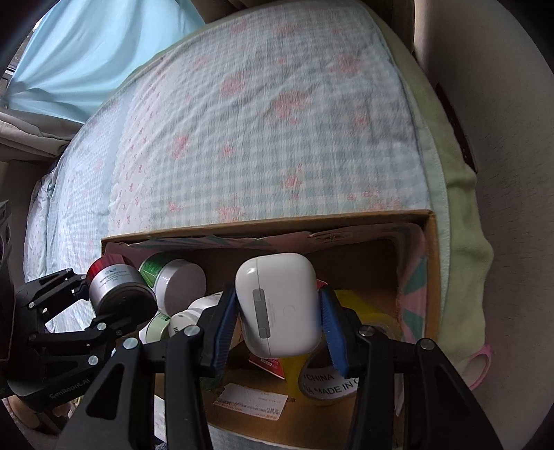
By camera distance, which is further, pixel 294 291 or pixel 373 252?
pixel 373 252

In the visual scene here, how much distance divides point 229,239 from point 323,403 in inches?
5.99

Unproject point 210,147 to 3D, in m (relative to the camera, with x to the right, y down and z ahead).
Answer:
(-0.091, -0.121, 0.259)

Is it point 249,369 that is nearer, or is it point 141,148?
point 249,369

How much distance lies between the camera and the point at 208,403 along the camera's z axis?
0.15 meters

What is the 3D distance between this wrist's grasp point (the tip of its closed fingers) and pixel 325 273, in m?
0.08

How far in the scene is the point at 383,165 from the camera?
186mm

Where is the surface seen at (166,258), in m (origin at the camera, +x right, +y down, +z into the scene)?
(-0.123, 0.024, 0.213)

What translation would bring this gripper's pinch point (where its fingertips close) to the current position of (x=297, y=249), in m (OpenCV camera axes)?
(0.016, -0.026, 0.046)

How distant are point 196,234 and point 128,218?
0.934 ft

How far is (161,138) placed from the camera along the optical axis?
0.986 ft

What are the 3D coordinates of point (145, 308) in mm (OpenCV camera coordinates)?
(-99, 54, 131)

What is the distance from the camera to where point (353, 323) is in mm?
84

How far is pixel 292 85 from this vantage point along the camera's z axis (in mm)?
225

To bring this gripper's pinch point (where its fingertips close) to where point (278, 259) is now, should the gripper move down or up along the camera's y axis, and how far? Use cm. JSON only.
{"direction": "up", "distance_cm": 2.5}

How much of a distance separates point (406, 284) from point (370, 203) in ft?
0.29

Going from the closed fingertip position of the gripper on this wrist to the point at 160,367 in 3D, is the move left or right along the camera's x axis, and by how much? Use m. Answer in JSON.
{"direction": "left", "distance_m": 0.046}

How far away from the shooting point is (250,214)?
0.765ft

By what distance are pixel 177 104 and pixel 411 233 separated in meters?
0.40

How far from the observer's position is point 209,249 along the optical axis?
0.24m

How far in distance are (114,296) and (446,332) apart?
0.996ft

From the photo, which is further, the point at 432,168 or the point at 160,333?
the point at 160,333

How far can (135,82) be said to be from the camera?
373 mm

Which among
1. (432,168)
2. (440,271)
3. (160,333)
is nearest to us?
(440,271)

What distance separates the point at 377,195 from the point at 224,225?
14.7 centimetres

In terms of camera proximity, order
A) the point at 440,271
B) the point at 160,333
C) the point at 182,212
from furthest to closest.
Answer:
1. the point at 182,212
2. the point at 160,333
3. the point at 440,271

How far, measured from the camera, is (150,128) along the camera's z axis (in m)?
0.32
